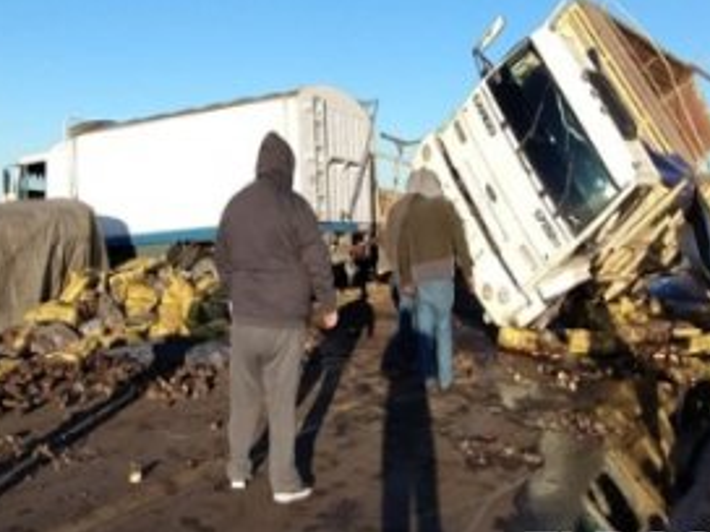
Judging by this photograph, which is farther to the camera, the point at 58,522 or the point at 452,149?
the point at 452,149

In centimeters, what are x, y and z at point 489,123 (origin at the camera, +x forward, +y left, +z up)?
(1103, -153, 162)

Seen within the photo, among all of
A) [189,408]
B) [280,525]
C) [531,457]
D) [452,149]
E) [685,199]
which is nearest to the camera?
[280,525]

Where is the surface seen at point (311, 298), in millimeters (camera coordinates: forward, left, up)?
(5708, 260, -197)

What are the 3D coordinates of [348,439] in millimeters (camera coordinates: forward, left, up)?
(7102, 52, -1294)

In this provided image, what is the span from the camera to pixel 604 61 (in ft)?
34.1

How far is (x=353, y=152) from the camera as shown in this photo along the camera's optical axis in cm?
1787

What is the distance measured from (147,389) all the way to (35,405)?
3.43ft

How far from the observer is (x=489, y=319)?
35.8ft

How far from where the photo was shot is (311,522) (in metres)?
5.22

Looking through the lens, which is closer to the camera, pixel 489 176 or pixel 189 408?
pixel 189 408

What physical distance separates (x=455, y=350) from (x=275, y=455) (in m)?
5.50

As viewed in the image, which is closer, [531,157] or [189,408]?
[189,408]

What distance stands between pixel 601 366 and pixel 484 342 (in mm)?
1683

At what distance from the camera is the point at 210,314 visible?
12.2 m

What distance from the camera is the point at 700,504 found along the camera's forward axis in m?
5.65

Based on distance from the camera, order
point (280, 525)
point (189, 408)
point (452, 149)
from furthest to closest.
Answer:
point (452, 149) → point (189, 408) → point (280, 525)

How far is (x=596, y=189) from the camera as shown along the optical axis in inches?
395

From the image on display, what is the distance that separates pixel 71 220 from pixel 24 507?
8689 mm

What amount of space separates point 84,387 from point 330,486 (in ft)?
11.6

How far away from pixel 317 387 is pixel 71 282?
499 cm

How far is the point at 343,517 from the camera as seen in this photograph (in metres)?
5.31

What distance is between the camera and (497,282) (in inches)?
421
